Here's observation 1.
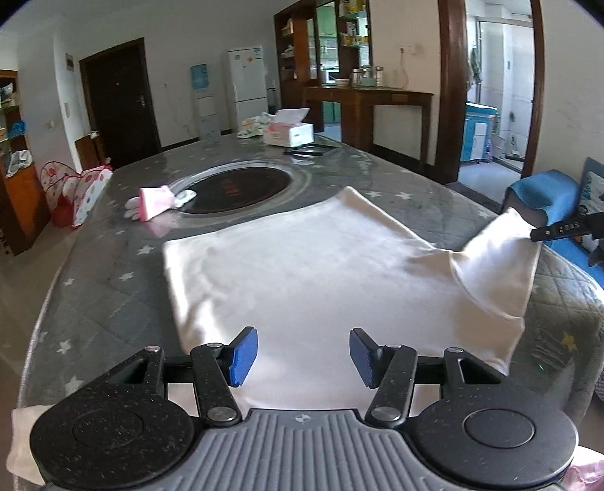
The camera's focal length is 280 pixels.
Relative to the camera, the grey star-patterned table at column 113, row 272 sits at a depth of 0.32 m.
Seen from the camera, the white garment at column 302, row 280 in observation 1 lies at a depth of 0.28 m.
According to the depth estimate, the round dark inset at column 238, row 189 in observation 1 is 0.51 m from the camera.
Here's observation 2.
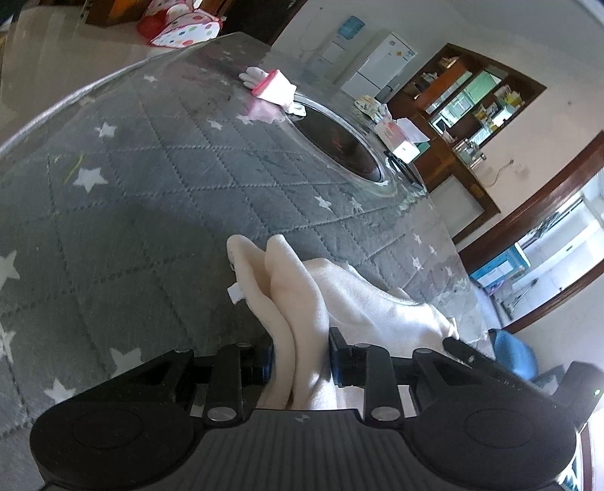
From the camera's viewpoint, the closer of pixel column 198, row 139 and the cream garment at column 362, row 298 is the cream garment at column 362, row 298.
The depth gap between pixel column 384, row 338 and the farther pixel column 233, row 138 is 0.08 m.
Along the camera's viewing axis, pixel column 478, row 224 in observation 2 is 2.02 m out.
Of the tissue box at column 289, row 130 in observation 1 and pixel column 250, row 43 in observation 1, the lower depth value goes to the tissue box at column 289, row 130 in observation 1.
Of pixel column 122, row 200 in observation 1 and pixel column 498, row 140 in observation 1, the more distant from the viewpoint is pixel column 498, row 140 in observation 1.
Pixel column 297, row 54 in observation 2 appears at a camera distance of 3.37 m.
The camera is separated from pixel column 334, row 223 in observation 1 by 0.36 m.
